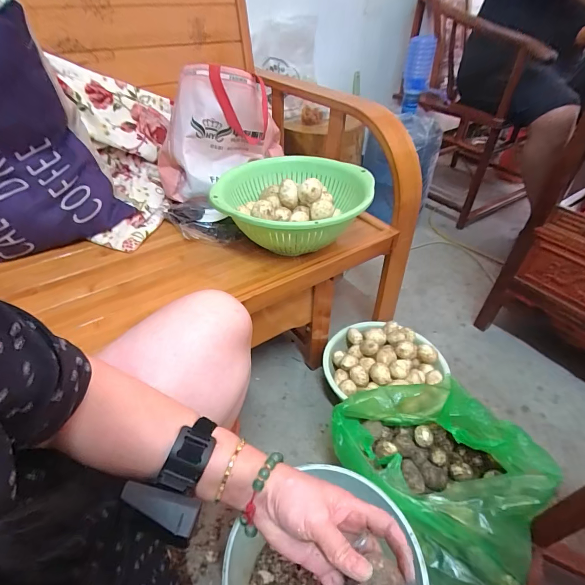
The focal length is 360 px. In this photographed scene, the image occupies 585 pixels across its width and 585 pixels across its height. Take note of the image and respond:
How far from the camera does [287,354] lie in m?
0.945

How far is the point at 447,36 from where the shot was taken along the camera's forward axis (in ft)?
4.476

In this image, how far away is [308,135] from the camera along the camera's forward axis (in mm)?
1129

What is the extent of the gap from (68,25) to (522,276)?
1130 mm

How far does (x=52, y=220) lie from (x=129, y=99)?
0.322 meters

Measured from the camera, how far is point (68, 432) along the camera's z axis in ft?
1.009

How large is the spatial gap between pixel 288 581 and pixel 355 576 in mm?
293

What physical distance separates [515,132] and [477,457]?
1.082 meters

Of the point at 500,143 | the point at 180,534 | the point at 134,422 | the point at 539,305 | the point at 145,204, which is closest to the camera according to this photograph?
the point at 180,534

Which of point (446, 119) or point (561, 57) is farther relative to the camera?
point (446, 119)

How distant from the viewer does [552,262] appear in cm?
79.8

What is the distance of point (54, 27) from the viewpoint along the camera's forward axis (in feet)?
2.275

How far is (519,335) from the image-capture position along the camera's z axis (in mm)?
993

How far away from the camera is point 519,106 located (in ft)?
3.758

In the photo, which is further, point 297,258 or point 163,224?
point 163,224

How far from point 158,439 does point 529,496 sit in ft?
1.672

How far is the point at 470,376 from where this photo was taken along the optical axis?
2.956 ft

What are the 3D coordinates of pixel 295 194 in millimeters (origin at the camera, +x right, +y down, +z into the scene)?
(5, -179, 649)

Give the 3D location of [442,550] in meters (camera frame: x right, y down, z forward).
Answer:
(0.222, 0.382, 0.528)

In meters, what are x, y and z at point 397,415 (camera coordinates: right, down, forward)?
(0.205, 0.240, 0.697)

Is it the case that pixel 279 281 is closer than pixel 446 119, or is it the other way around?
pixel 279 281

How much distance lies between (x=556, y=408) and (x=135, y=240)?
3.293ft

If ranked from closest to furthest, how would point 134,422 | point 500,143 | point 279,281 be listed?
point 134,422, point 279,281, point 500,143
